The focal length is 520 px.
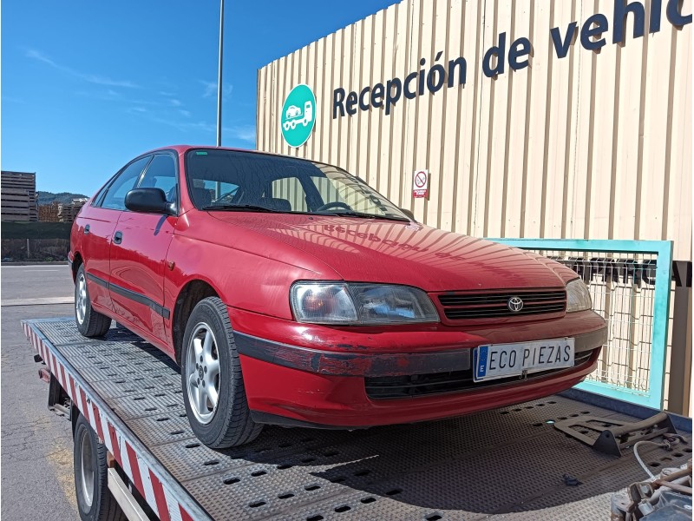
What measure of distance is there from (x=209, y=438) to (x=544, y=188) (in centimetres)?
426

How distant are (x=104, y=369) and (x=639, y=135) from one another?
4473 mm

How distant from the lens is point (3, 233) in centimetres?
2083

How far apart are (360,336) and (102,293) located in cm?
244

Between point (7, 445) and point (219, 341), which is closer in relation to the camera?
point (219, 341)

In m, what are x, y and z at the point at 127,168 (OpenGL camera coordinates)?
(-1.62, 0.68, -3.84)

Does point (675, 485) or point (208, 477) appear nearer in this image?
point (675, 485)

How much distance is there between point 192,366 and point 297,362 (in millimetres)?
736

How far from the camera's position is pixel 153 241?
278 centimetres

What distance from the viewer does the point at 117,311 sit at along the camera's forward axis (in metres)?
3.30

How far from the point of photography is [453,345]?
1.81m

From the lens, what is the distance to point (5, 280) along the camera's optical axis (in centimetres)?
1330

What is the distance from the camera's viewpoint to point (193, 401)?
2.21 m

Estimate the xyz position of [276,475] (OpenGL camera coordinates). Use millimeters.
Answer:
(-248, -753, -1826)

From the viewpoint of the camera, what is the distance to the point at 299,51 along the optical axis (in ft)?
29.8

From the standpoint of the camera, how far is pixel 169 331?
2.52 metres

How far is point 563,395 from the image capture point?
2930 millimetres

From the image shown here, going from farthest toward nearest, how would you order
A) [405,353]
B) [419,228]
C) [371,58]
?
[371,58] > [419,228] > [405,353]

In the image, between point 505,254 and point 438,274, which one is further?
point 505,254

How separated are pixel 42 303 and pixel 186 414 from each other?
8631 mm

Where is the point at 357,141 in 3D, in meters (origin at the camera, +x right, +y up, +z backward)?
(0.16, 1.77, -7.80)

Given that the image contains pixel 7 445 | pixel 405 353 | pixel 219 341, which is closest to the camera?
pixel 405 353

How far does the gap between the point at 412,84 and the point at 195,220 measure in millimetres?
5011
